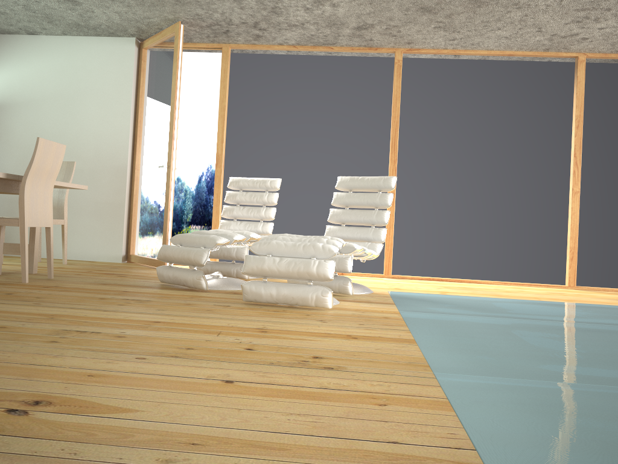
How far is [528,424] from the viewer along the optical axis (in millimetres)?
1418

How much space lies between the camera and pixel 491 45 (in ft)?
17.9

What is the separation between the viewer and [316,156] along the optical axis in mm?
5773

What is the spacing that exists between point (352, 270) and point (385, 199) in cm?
142

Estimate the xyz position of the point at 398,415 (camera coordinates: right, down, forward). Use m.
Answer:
(0.24, 0.53, 1.43)

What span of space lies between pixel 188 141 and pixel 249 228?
2557 cm

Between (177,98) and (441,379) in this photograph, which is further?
(177,98)

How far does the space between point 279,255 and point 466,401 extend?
6.21 ft

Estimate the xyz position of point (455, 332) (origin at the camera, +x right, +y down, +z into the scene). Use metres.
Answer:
(0.74, 0.59, 2.70)

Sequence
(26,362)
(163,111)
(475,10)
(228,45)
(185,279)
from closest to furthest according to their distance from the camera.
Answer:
(26,362) → (185,279) → (475,10) → (163,111) → (228,45)

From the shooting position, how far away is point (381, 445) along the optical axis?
1228 mm

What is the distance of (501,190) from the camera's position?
5.60 m

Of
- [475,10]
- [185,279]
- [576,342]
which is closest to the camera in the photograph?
[576,342]

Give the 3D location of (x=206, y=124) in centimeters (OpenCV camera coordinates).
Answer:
(-601, -538, 3142)

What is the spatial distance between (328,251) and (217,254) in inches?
64.4

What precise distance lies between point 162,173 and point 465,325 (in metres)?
3.50

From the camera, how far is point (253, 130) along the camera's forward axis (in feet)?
19.2

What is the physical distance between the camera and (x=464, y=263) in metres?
5.61

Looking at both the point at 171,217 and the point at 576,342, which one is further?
the point at 171,217

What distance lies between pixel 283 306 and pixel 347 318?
1.65ft

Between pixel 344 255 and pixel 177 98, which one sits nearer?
pixel 344 255

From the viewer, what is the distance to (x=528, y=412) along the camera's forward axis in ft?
4.98

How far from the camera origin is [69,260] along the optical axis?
5.69m
